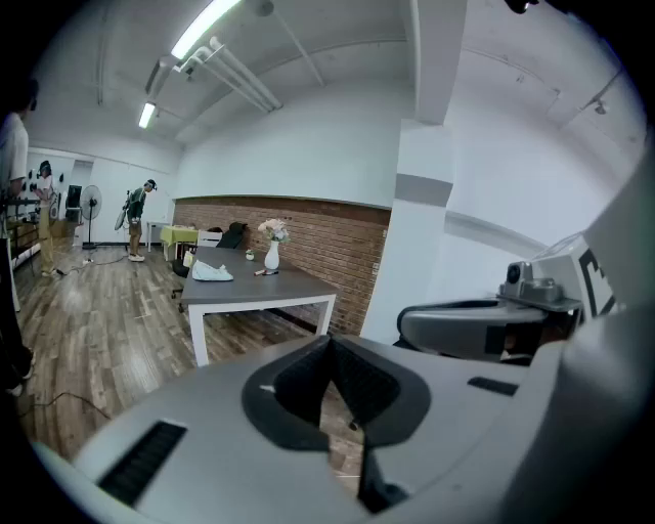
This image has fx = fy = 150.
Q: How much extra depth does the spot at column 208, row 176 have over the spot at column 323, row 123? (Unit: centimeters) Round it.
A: 91
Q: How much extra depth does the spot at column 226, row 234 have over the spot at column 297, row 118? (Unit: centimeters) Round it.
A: 45
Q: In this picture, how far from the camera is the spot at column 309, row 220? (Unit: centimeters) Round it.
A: 160
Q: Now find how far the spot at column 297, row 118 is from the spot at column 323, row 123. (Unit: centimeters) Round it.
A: 44
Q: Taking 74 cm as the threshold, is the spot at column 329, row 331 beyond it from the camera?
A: yes
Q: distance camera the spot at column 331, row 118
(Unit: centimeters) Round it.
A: 134
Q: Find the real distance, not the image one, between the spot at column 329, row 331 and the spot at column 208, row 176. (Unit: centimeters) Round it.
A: 334
